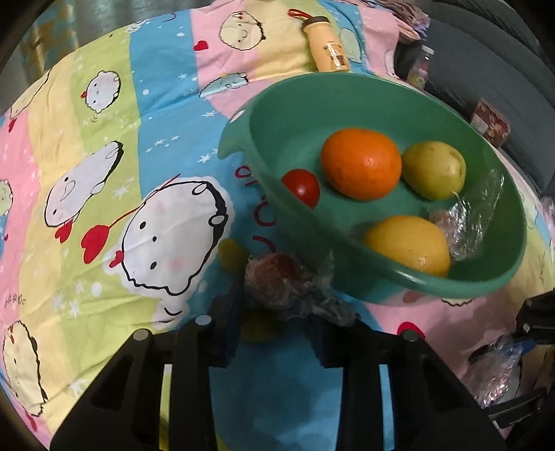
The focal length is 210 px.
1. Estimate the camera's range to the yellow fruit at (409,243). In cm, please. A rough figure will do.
9 centimeters
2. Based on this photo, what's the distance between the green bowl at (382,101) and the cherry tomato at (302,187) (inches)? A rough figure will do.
5 inches
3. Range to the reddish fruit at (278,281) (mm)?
100 millimeters
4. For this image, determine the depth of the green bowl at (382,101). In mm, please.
167 millimeters
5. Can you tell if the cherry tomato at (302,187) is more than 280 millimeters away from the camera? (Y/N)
N
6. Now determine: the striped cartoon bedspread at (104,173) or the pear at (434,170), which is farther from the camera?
the striped cartoon bedspread
